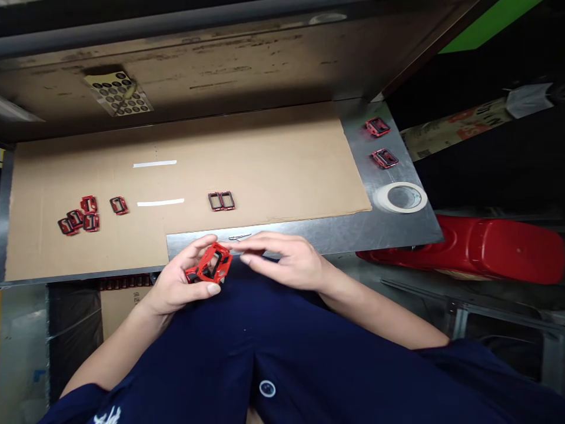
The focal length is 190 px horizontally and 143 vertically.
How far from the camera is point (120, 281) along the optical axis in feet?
2.174

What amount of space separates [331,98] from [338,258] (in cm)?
125.3

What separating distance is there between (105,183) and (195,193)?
270 millimetres

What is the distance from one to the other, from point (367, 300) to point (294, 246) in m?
0.134

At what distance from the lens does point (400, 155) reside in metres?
0.637

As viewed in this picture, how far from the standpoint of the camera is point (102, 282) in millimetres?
634

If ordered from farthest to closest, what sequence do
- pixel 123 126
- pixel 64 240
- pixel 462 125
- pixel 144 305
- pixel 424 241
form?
pixel 462 125 → pixel 424 241 → pixel 123 126 → pixel 64 240 → pixel 144 305

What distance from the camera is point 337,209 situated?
57.0 centimetres

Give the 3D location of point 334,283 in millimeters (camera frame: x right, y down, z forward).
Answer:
(55, 111, 255)

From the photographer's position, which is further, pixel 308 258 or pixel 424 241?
pixel 424 241

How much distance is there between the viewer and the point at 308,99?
1.879 feet

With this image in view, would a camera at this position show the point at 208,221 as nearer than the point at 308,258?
No

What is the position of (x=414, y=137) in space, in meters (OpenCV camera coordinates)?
(0.717, -0.581, 1.384)

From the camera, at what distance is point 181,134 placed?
47.7 cm

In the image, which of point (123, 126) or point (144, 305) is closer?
point (144, 305)

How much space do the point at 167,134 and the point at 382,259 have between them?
1.461 meters

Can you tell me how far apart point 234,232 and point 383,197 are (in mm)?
409

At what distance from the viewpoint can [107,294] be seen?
2.080 ft

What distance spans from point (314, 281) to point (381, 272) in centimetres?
143.6

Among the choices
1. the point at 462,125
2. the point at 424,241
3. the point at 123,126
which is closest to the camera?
the point at 123,126

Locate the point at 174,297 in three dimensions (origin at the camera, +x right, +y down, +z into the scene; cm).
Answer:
(-11.6, 12.7, 18.1)

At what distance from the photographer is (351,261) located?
149.8cm

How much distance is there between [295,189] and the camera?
21.42 inches
